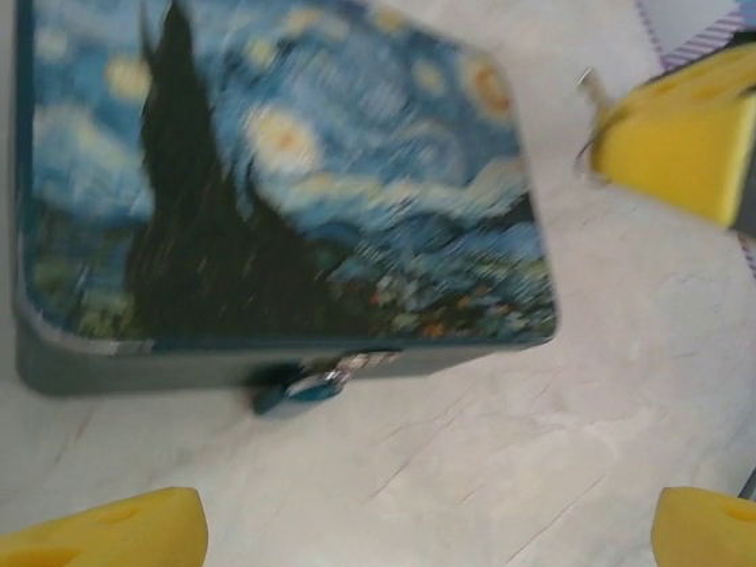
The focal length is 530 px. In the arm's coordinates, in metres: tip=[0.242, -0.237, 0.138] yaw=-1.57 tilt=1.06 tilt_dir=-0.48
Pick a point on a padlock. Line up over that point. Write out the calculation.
Padlock: at (314, 384)
Spot straight below the gripper: (203, 538)
Offset right in the picture ≈ 0.017 m
Offset up in the picture ≈ 0.048 m
Picture right, in the arm's axes = (cos(yaw), sin(yaw)) = (cos(-1.57), sin(-1.57)) = (0.001, -1.000)
Picture up, in the arm's axes = (-sin(yaw), cos(yaw)) = (1.000, 0.001)
Move = offset right × picture right + offset up × picture up = 0.017 × (0.001, -1.000) + 0.048 × (1.000, 0.001) = (0.048, -0.017) m
Goal = tip + move = (0.242, -0.237) + (0.048, -0.017) = (0.290, -0.254) m
Length of the move = √(0.048² + (-0.017)²) = 0.051 m
Lined up already (within 0.02 m)? 0.051 ≥ 0.02, so no
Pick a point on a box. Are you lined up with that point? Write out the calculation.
Box: at (271, 192)
Spot straight below the gripper: (203, 538)
Offset right in the picture ≈ -0.021 m (as if seen from straight overhead; perspective puts the point's pixel right of the landing spot)
Offset up in the picture ≈ 0.085 m
Picture right, in the arm's axes = (cos(yaw), sin(yaw)) = (cos(-1.57), sin(-1.57)) = (0.001, -1.000)
Picture up, in the arm's axes = (-sin(yaw), cos(yaw)) = (1.000, 0.001)
Move = offset right × picture right + offset up × picture up = -0.021 × (0.001, -1.000) + 0.085 × (1.000, 0.001) = (0.085, 0.021) m
Goal = tip + move = (0.242, -0.237) + (0.085, 0.021) = (0.327, -0.216) m
Length of the move = √(0.085² + 0.021²) = 0.088 m
Lined up (within 0.02 m)? 0.088 ≥ 0.02, so no
